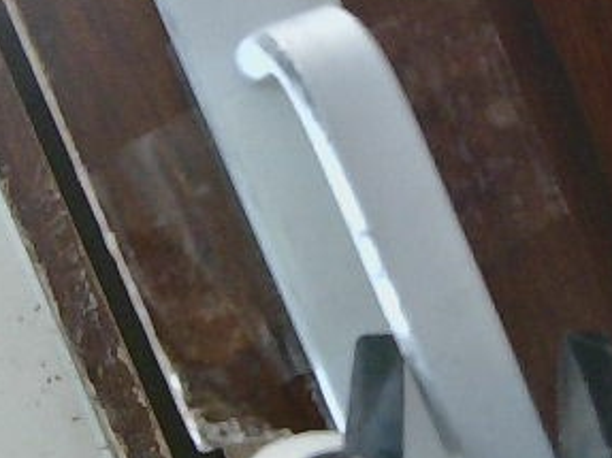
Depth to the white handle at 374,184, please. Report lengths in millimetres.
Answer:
138mm
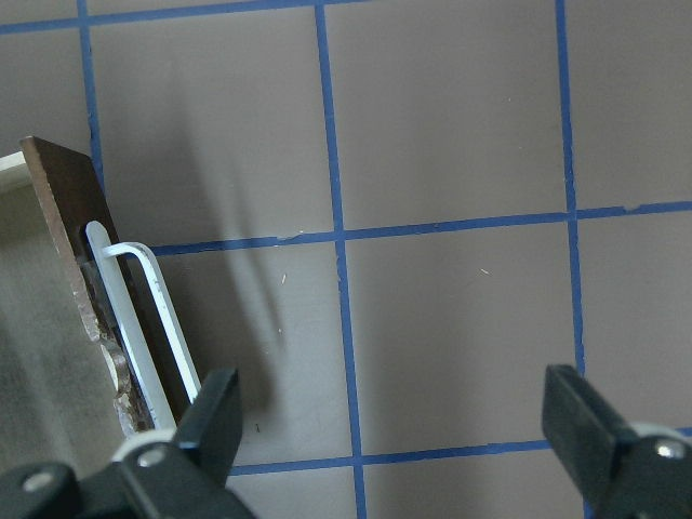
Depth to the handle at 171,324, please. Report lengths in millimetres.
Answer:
388mm
